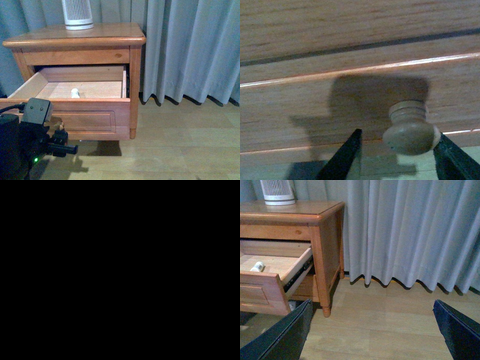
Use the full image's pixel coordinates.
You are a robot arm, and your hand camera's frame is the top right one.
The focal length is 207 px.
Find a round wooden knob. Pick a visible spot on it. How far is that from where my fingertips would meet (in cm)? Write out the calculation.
Where the fingertips would meet: pixel (394, 137), depth ≈ 10.2 cm
Round wooden knob: pixel (410, 132), depth ≈ 7.9 cm
Ahead = object depth - fingertip depth = 7.9 - 10.2 = -2.3 cm
Right of the fingertips ≈ 0.4 cm
Down from the fingertips ≈ -0.7 cm
Total distance = √(ahead² + right² + down²) = √((-2.3)² + 0.4² + (-0.7)²) = 2.4 cm
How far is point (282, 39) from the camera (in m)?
0.06
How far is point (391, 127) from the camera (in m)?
0.08
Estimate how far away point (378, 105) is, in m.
0.09
